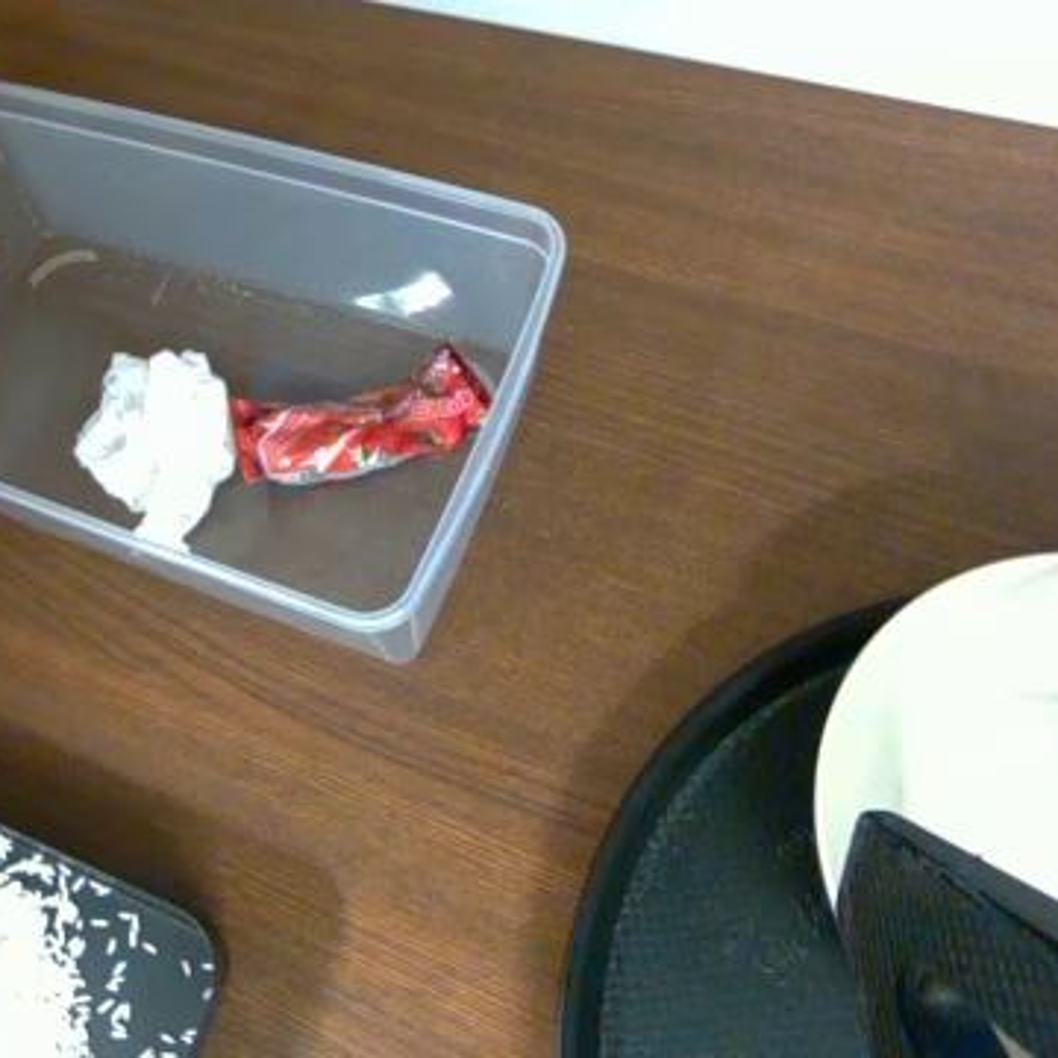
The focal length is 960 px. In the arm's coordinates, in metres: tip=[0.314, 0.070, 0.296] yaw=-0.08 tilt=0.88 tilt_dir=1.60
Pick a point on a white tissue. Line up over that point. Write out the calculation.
White tissue: at (154, 451)
Spot straight below the gripper: (488, 931)
Offset right in the image ≈ -0.146 m
Offset up in the image ≈ 0.205 m
Image right, in the arm's axes = (cos(yaw), sin(yaw)) = (cos(-0.08), sin(-0.08)) = (0.997, -0.080)
Image up, in the arm's axes = (-sin(yaw), cos(yaw)) = (0.080, 0.997)
Move = offset right × image right + offset up × image up = -0.146 × (0.997, -0.080) + 0.205 × (0.080, 0.997) = (-0.129, 0.216) m
New position = tip + move = (0.314, 0.070) + (-0.129, 0.216) = (0.185, 0.286) m
Length of the move = √((-0.129)² + 0.216²) = 0.252 m
Lined up before moving (within 0.02 m)? 0.252 ≥ 0.02, so no
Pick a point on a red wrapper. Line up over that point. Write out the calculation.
Red wrapper: at (342, 439)
Spot straight below the gripper: (488, 931)
Offset right in the image ≈ -0.056 m
Offset up in the image ≈ 0.203 m
Image right, in the arm's axes = (cos(yaw), sin(yaw)) = (cos(-0.08), sin(-0.08)) = (0.997, -0.080)
Image up, in the arm's axes = (-sin(yaw), cos(yaw)) = (0.080, 0.997)
Move = offset right × image right + offset up × image up = -0.056 × (0.997, -0.080) + 0.203 × (0.080, 0.997) = (-0.040, 0.207) m
New position = tip + move = (0.314, 0.070) + (-0.040, 0.207) = (0.274, 0.277) m
Length of the move = √((-0.040)² + 0.207²) = 0.211 m
Lined up before moving (within 0.02 m)? 0.211 ≥ 0.02, so no
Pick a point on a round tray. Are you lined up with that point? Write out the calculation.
Round tray: at (709, 974)
Spot straight below the gripper: (488, 931)
Offset right in the image ≈ 0.082 m
Offset up in the image ≈ -0.016 m
Image right, in the arm's axes = (cos(yaw), sin(yaw)) = (cos(-0.08), sin(-0.08)) = (0.997, -0.080)
Image up, in the arm's axes = (-sin(yaw), cos(yaw)) = (0.080, 0.997)
Move = offset right × image right + offset up × image up = 0.082 × (0.997, -0.080) + (-0.016) × (0.080, 0.997) = (0.080, -0.023) m
New position = tip + move = (0.314, 0.070) + (0.080, -0.023) = (0.394, 0.047) m
Length of the move = √(0.080² + (-0.023)²) = 0.083 m
Lined up (within 0.02 m)? 0.083 ≥ 0.02, so no
